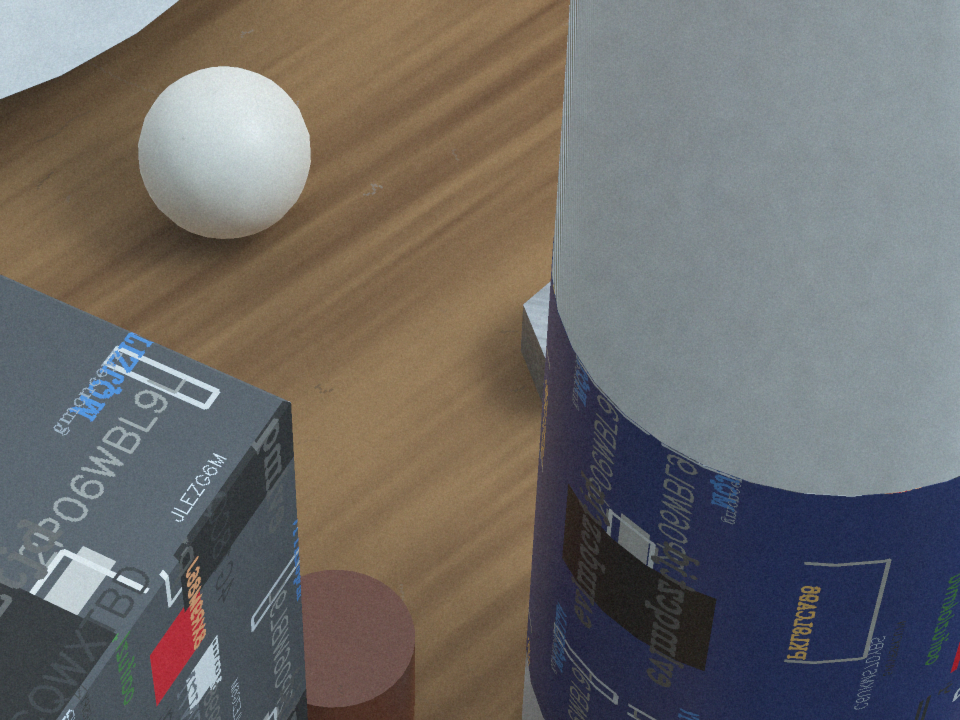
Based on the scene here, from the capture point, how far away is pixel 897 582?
0.45 meters

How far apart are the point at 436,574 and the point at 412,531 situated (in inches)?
0.48

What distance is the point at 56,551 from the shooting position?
0.36 m

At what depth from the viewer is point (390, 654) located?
528 mm

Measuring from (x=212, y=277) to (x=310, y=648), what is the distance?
144 millimetres

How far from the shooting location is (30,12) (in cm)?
68.5

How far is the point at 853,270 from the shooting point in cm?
38.3

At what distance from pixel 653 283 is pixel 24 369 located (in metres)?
0.09

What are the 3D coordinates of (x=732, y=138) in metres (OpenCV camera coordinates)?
(0.034, -0.030, 0.372)

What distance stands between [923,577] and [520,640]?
15.6 cm

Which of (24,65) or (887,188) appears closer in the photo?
(887,188)

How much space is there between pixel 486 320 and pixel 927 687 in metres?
0.19

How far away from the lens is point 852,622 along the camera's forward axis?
455mm

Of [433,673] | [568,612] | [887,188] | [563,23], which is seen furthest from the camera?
[563,23]

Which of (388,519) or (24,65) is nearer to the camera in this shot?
(388,519)

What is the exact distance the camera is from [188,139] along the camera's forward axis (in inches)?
24.68

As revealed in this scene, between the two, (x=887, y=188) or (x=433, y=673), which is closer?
(x=887, y=188)

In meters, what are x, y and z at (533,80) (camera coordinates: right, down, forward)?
(0.013, -0.069, 0.689)

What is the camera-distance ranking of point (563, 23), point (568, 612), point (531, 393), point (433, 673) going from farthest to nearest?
1. point (563, 23)
2. point (531, 393)
3. point (433, 673)
4. point (568, 612)

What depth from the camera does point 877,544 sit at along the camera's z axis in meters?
0.44

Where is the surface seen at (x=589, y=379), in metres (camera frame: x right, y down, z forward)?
(0.017, 0.003, 0.439)

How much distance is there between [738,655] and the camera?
0.47 m

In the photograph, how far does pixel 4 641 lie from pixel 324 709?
0.17 meters
